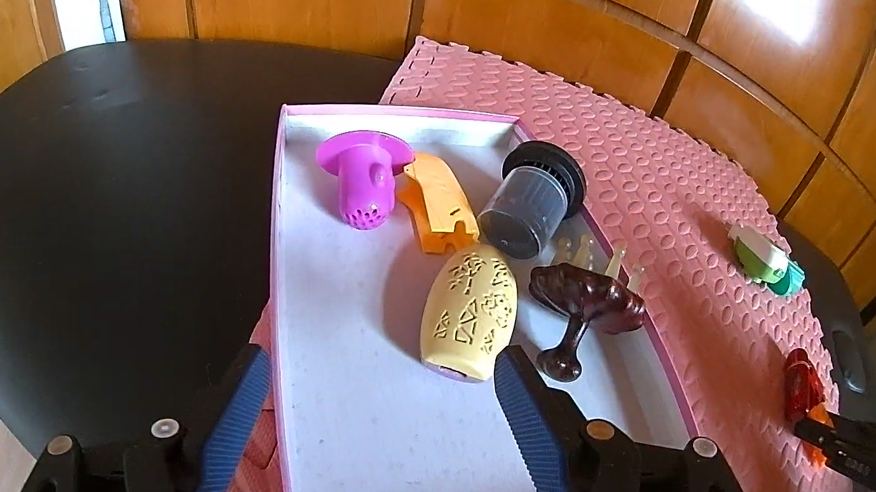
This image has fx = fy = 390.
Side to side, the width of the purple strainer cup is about 0.048m.
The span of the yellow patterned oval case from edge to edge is 0.041m.
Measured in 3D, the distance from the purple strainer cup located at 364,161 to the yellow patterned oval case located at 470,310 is 0.099m.
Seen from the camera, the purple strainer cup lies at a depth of 0.211m.
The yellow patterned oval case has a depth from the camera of 0.167m.
